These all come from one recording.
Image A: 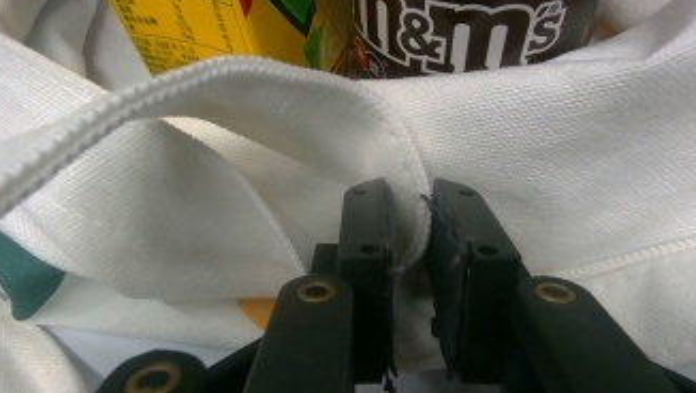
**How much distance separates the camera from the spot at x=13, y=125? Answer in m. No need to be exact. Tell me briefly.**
I'd say 0.10 meters.

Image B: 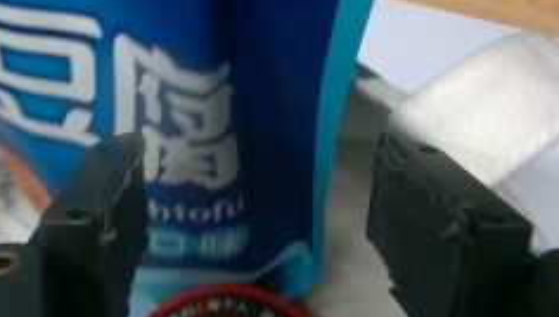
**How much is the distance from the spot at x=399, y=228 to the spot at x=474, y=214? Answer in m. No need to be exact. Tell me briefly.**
Around 0.02 meters.

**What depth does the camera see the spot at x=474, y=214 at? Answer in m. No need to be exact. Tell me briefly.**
0.08 meters.

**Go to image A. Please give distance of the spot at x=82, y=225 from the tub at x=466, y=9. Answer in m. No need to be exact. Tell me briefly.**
My estimate is 0.09 meters.

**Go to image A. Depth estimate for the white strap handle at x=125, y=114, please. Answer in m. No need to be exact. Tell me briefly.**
Roughly 0.06 meters from the viewpoint.

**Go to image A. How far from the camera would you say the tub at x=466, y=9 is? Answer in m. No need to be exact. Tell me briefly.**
About 0.09 meters from the camera.

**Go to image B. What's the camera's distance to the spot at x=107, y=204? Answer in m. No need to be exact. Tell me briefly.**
Its depth is about 0.07 meters.

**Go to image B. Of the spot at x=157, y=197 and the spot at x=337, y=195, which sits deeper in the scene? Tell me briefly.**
The spot at x=337, y=195 is further away.

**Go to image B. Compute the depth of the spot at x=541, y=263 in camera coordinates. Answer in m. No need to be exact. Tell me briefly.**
0.07 meters, roughly.

